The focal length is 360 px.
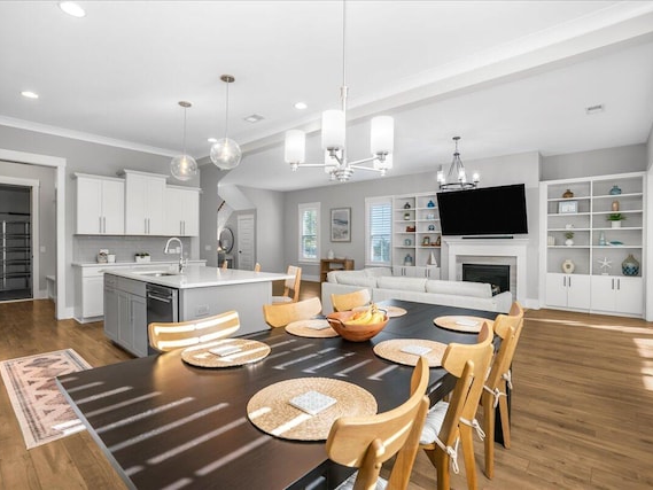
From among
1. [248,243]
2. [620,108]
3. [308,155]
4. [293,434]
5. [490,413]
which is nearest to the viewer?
[293,434]

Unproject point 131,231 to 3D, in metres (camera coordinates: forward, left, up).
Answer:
(5.86, 3.16, 0.22)

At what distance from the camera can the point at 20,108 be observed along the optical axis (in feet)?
15.0

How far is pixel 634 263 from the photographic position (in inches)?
233

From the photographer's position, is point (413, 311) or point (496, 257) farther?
point (496, 257)

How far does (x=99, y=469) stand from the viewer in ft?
6.40

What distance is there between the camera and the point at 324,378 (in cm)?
130

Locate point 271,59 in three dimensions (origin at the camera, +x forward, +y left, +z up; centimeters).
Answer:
(330, 50, 170)

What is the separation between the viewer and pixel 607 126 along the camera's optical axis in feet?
16.9

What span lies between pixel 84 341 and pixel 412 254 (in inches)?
263

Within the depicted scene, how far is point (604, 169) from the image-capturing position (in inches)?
249

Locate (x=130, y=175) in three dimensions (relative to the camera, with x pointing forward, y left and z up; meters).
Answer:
(5.80, 3.14, 1.12)

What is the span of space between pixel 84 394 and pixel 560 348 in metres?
4.66

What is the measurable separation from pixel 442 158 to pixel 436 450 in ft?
21.0

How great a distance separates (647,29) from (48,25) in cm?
440

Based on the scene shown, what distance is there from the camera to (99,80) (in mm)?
3792

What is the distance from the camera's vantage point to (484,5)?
8.30 ft

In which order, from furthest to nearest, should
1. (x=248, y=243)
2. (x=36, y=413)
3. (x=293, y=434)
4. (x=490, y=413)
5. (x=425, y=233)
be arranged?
(x=248, y=243), (x=425, y=233), (x=36, y=413), (x=490, y=413), (x=293, y=434)

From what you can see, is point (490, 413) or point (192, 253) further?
point (192, 253)

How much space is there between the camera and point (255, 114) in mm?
4662

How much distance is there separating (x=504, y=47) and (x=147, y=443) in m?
3.57

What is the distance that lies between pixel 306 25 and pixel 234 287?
2296mm

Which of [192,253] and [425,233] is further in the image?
[425,233]
